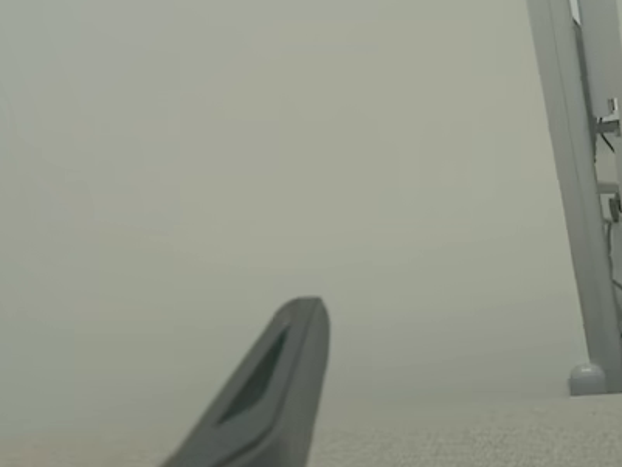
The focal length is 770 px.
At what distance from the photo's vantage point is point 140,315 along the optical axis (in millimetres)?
907

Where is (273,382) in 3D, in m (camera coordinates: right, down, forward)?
(-0.004, 0.018, 0.097)

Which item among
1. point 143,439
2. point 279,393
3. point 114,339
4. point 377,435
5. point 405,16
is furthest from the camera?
point 114,339

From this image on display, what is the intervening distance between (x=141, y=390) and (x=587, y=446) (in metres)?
0.64

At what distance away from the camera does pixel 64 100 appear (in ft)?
2.76

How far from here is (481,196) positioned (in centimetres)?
70.9

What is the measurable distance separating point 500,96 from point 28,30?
481mm

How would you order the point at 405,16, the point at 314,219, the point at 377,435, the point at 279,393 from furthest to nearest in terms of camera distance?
the point at 314,219 → the point at 405,16 → the point at 377,435 → the point at 279,393

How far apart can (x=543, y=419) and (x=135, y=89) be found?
0.54 metres

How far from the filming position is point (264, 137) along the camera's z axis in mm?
773

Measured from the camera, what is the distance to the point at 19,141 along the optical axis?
881mm

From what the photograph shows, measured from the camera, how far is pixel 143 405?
3.139 ft

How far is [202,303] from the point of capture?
0.87 meters

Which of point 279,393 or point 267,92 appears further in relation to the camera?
point 267,92

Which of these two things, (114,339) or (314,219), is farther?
(114,339)

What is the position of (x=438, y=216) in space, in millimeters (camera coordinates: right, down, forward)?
(122, -16, 733)

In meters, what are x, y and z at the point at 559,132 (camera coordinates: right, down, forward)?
(0.223, -0.091, 0.664)

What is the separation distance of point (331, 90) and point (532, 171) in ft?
0.67

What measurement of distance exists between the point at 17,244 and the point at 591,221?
2.067ft

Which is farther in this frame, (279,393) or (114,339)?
(114,339)

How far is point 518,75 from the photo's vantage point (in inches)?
25.91

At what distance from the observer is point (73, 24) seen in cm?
80.6

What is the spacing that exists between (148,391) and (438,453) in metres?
0.57
